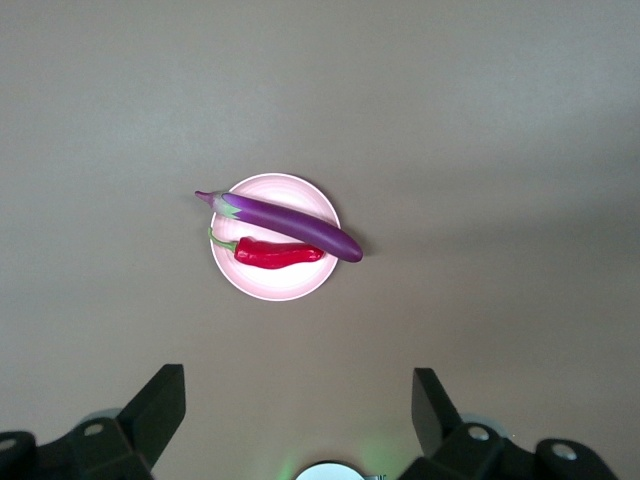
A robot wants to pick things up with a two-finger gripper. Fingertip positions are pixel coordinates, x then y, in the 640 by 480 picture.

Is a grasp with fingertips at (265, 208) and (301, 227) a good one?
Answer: No

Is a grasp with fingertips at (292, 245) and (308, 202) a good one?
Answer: Yes

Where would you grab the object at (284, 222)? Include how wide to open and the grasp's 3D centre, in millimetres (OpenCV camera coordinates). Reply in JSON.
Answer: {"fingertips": [[276, 236], [290, 199]], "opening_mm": 60, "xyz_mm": [-58, -38, 572]}

